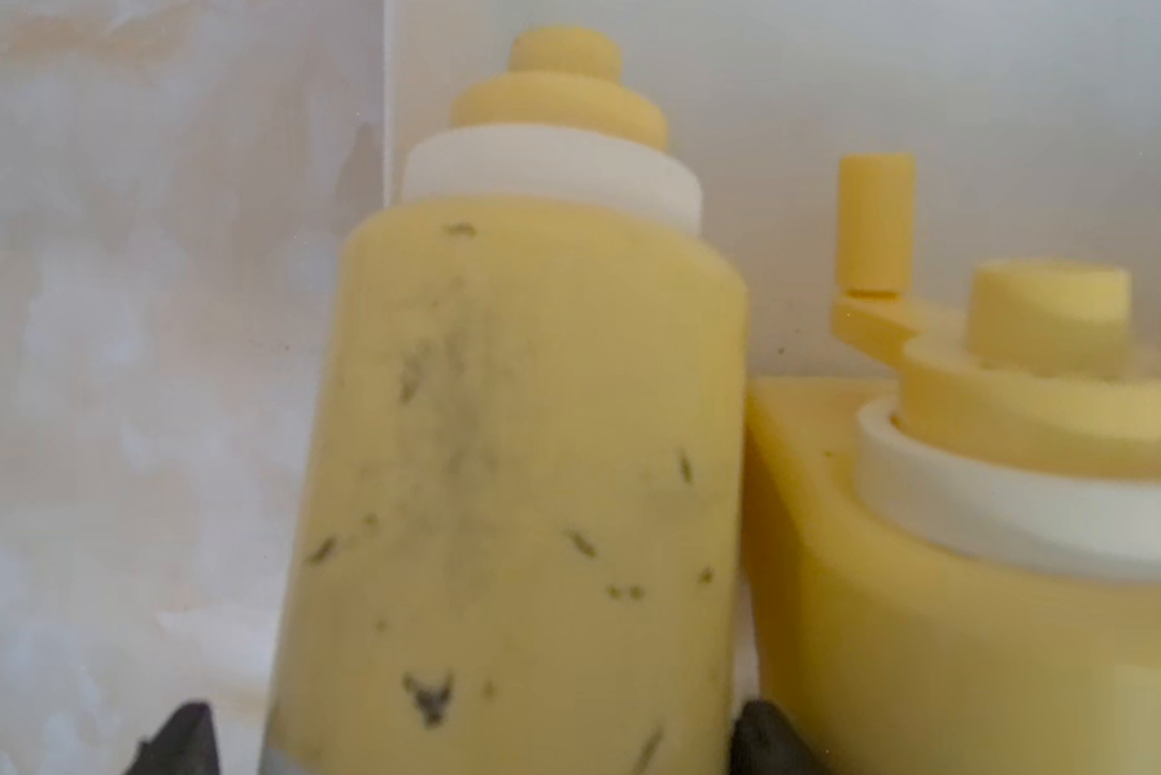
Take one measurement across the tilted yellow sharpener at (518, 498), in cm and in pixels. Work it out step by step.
Physical size ~ 4.4 cm
Edges: (305, 489), (739, 509)
Size in pixels = sqrt((739 - 305)**2 + (509 - 489)**2) = 434 px
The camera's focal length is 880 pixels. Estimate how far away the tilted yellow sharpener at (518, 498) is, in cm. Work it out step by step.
Depth = focal length * physical size / size in pixels = 880 * 4.4 / 434 = 8.9 cm
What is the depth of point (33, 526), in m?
0.19
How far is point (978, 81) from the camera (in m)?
0.14
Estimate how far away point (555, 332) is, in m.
0.09
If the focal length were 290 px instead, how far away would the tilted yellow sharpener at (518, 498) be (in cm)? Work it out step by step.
Depth = focal length * physical size / size in pixels = 290 * 4.4 / 434 = 2.9 cm
